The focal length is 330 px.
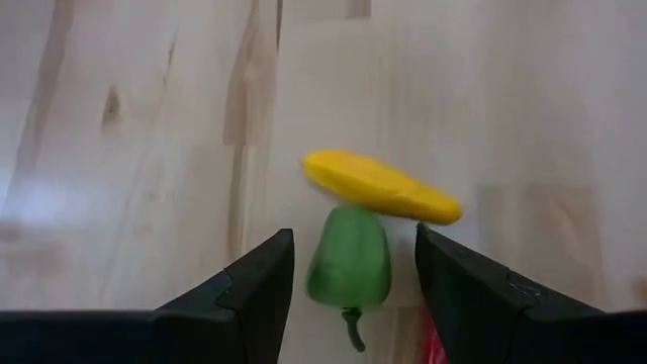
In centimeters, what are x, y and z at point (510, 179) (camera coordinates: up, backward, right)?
(0.2, -12.9, 7.3)

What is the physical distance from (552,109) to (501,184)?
38 millimetres

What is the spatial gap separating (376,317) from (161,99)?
0.140 metres

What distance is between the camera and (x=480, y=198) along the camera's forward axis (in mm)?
129

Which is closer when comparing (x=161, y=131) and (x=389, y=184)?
(x=389, y=184)

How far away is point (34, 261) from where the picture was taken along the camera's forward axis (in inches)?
5.87

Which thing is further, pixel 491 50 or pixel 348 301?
pixel 491 50

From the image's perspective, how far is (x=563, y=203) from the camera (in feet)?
0.409

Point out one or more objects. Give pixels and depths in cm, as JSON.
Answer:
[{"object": "small green pepper", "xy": [348, 265], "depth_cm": 10.6}]

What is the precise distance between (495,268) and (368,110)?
0.288 feet

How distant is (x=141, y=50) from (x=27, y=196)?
0.090 metres

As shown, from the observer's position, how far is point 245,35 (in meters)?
0.160

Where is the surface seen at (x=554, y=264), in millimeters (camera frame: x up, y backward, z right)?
(-30, -121, 85)

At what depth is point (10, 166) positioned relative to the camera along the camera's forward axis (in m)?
0.162

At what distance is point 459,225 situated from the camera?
0.128 metres

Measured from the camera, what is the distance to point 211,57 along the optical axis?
160 mm

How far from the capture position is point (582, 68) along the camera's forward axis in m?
0.134
